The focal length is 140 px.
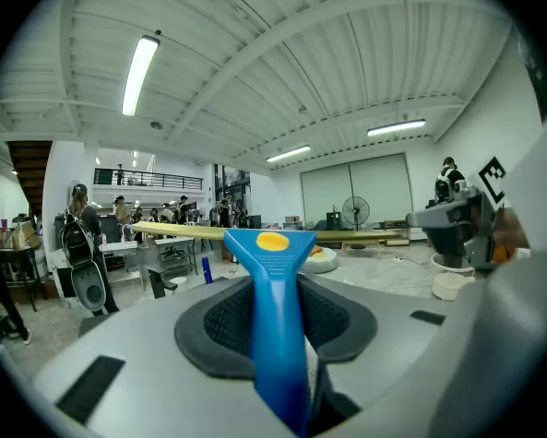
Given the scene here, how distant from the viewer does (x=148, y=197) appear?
4.66 meters

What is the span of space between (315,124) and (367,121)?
116.4 cm

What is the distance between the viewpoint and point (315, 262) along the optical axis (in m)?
2.39

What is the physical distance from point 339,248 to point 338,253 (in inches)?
16.96

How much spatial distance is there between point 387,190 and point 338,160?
5.868 ft

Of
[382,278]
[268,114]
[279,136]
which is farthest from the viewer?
[279,136]

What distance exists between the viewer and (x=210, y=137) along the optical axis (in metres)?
2.55

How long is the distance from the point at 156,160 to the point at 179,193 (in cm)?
173.9

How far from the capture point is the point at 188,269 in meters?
2.76

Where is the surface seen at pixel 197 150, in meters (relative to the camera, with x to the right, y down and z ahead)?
(-1.823, -1.622, 2.863)

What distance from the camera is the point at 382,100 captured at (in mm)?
1480

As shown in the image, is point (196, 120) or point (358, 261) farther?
point (358, 261)

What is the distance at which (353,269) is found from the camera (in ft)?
7.42

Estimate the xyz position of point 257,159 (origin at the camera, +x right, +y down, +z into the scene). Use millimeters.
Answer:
(-504, -1888, 4184)

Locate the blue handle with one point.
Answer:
(276, 293)

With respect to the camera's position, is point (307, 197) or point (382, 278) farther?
point (307, 197)

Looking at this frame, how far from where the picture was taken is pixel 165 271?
2329mm

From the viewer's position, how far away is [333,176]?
14.026ft
